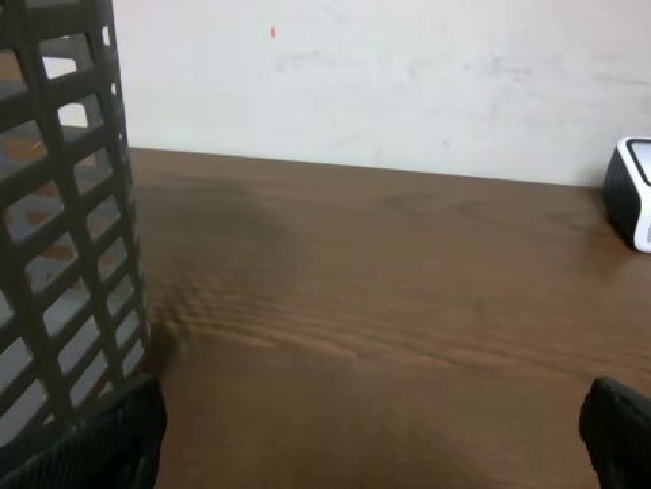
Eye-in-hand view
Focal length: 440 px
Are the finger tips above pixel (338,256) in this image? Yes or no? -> No.
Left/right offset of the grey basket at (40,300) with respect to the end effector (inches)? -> Left by 4.7 inches.
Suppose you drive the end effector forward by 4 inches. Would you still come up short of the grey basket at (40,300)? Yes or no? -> No.
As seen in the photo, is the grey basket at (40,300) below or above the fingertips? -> Above.
